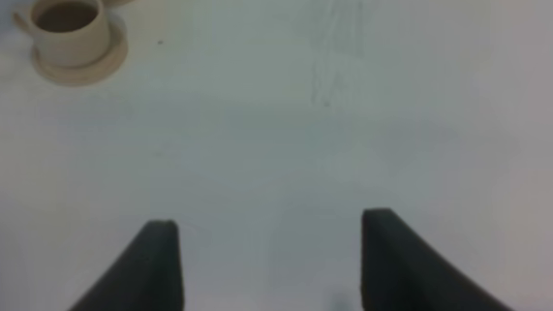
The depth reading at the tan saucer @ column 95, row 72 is 18.3in.
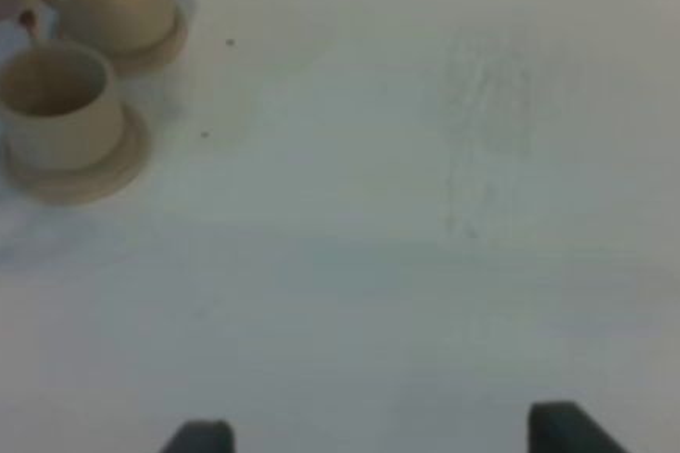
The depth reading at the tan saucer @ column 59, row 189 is 18.2in.
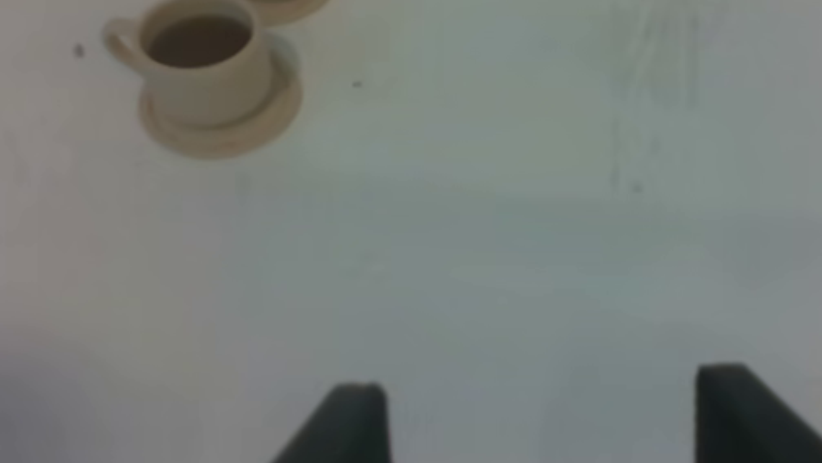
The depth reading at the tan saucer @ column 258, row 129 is 18.4in.
